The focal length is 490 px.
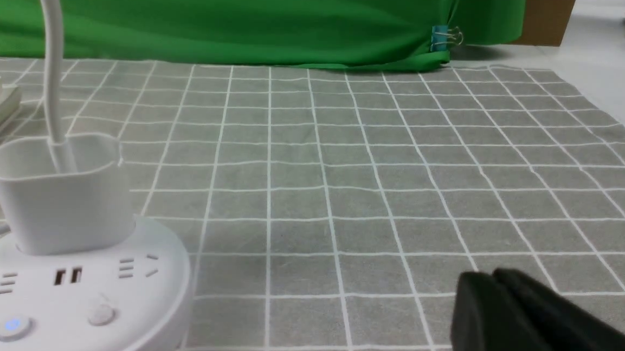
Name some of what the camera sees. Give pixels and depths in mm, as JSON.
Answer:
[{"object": "brown box", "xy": [548, 7], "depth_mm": 700}]

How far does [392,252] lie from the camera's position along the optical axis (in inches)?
13.84

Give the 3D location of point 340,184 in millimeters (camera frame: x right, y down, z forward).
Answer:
(24, 8, 417)

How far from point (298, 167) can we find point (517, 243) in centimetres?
18.7

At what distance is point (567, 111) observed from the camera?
21.77 inches

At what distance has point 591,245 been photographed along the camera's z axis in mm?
368

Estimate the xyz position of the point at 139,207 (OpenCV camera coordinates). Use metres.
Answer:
(-0.134, 0.025, 0.380)

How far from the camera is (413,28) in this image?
0.622 m

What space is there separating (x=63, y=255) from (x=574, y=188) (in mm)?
400

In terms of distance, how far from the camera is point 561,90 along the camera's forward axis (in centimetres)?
60.2

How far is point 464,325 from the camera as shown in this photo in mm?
92

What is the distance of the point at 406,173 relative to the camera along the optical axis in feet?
1.431

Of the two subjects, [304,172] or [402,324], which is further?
[304,172]

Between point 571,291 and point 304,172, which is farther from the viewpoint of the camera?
point 304,172

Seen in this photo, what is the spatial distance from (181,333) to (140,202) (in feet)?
0.455

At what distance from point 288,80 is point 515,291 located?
51.7 cm

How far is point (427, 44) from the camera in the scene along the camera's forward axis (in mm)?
630

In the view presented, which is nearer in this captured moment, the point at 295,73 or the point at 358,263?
the point at 358,263
